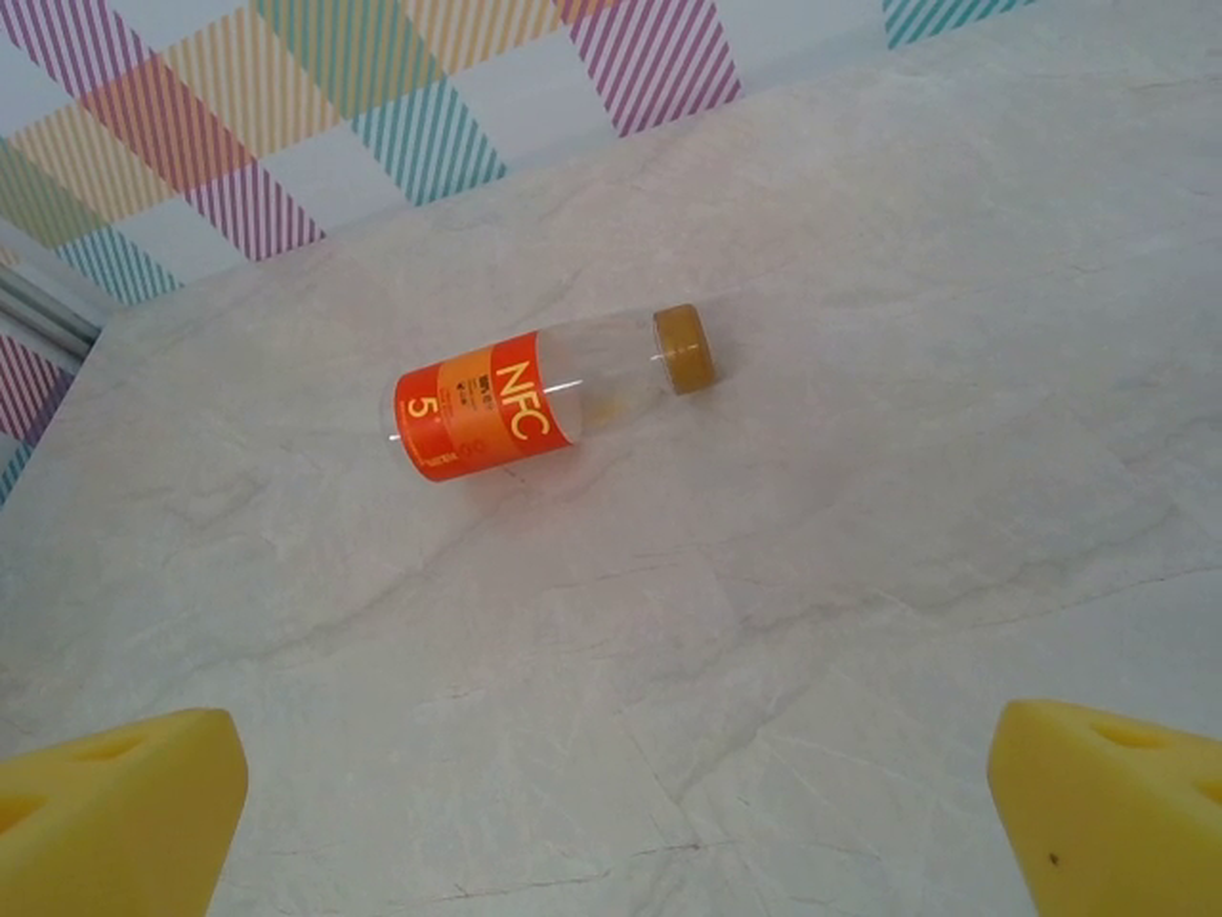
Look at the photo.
The camera's distance to the small bottle comes out to 13.4 inches.
At its longest, the small bottle measures roughly 6.1 inches.
The Euclidean distance from the small bottle seen at (524, 396) to the brown cap seen at (680, 333) measures 3.0 inches.
Judging by eye, the brown cap is 13.3 inches from the camera.
A grasp on the small bottle requires a jaw opening of about 2.2 inches.
